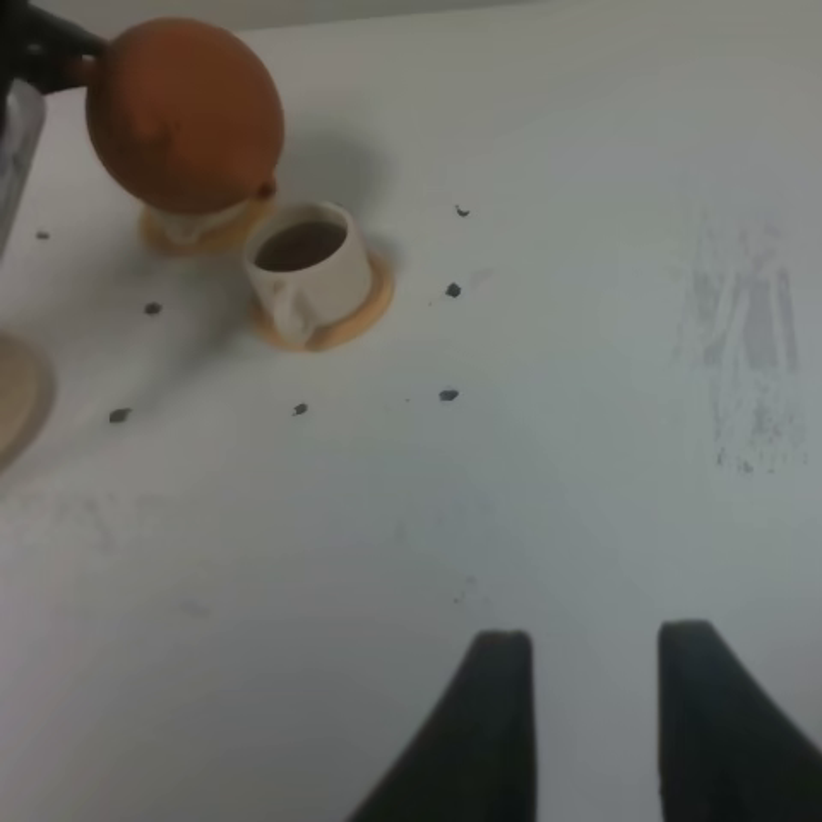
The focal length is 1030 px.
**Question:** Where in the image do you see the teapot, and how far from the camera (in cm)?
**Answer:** 185,112, 44 centimeters

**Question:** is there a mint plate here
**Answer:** no

